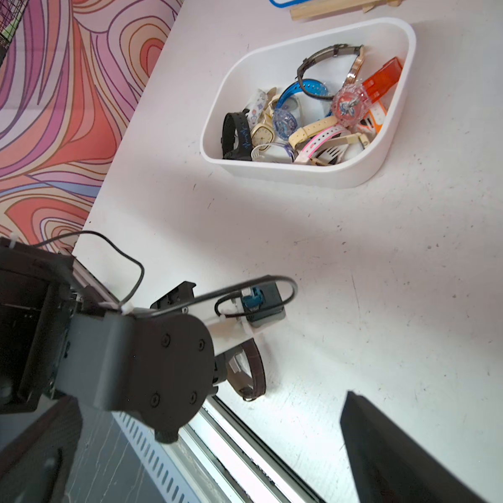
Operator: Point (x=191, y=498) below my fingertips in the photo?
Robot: yes
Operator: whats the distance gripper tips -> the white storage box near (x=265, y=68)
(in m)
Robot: approx. 0.442 metres
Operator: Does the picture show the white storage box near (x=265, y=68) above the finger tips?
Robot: yes
